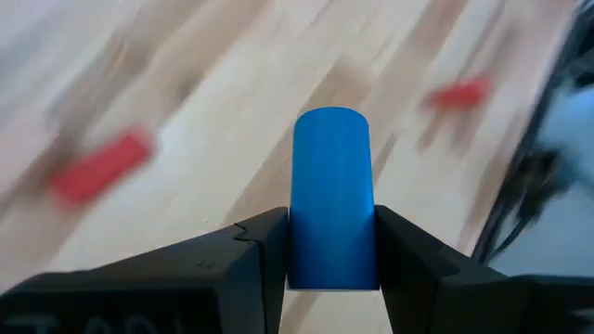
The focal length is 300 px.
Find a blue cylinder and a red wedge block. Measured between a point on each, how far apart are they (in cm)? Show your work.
Blue cylinder: at (332, 235), depth ~ 9.1 cm
Red wedge block: at (79, 182), depth ~ 23.2 cm
Gap in the image plane ~ 18.2 cm
Depth gap = 23.2 - 9.1 = 14.1 cm
Total distance = sqrt(gap in the image plane**2 + depth gap**2) = sqrt(18.2**2 + 14.1**2) = 23.0 cm
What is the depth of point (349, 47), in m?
0.320
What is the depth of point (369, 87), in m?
0.320
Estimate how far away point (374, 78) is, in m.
0.324
